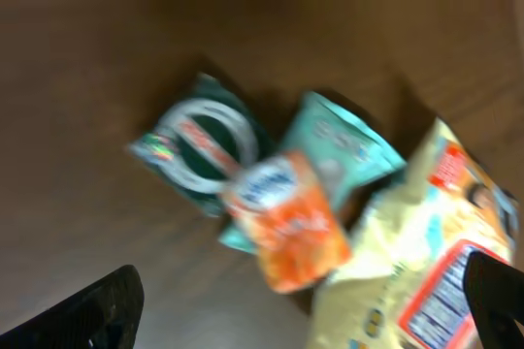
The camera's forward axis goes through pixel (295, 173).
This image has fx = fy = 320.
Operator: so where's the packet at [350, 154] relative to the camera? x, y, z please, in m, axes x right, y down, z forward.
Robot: 0.038, -0.013, 0.218
